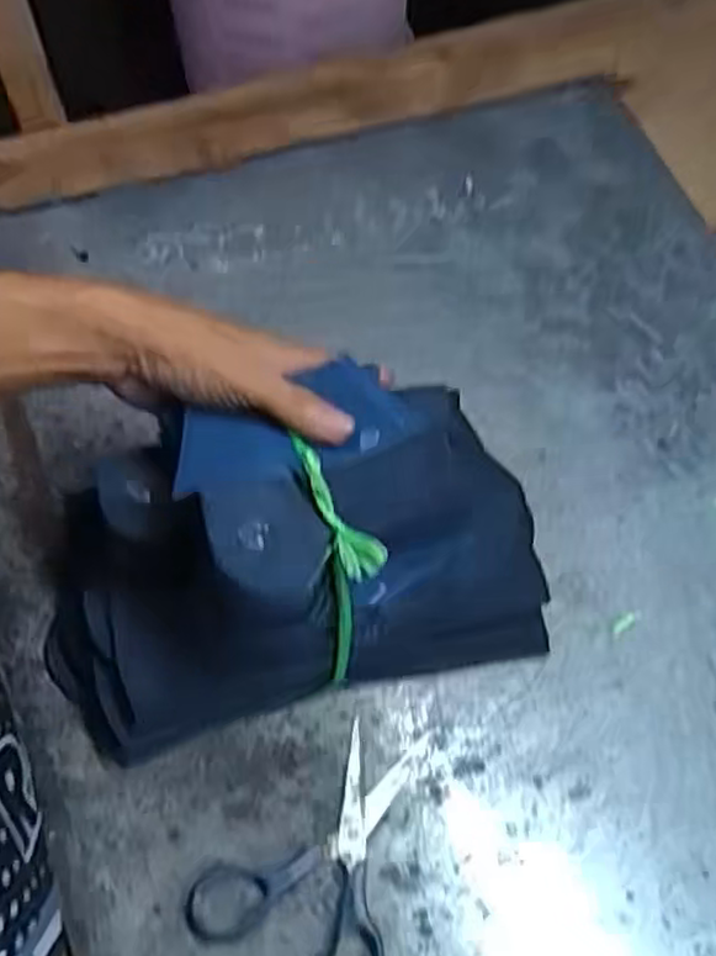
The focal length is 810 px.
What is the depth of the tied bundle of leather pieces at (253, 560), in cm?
45.7
